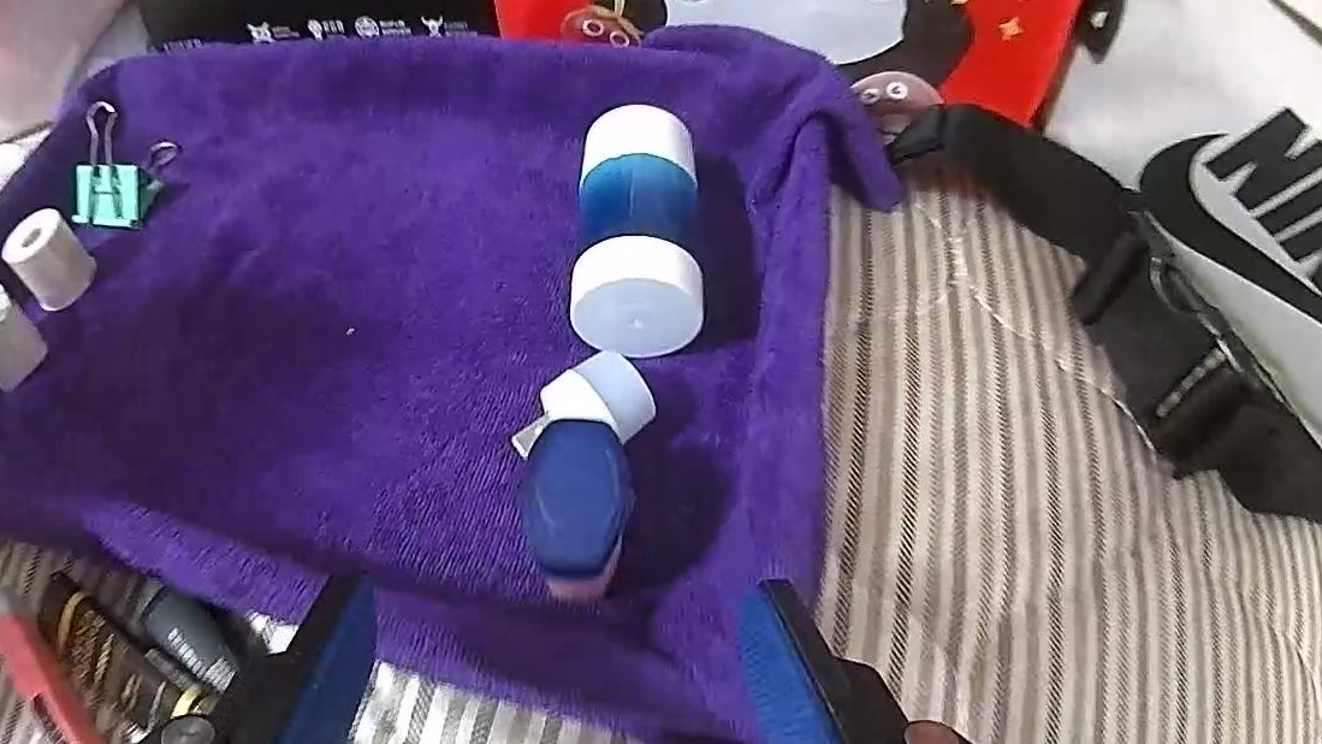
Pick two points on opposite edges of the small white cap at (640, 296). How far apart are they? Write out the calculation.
Real span ≈ 3.4 cm
Endpoints: (571, 296), (703, 296)
Apparent span = 703 - 571 = 132 px
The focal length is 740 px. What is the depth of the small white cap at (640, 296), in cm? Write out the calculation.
Distance from the camera = focal length × real span / apparent span = 740 × 3.4 / 132 = 19.1 cm
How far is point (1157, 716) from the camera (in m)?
0.14
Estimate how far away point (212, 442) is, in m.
0.21
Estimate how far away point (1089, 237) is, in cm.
21.3
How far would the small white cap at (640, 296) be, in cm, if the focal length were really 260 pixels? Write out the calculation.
Distance from the camera = focal length × real span / apparent span = 260 × 3.4 / 132 = 6.7 cm
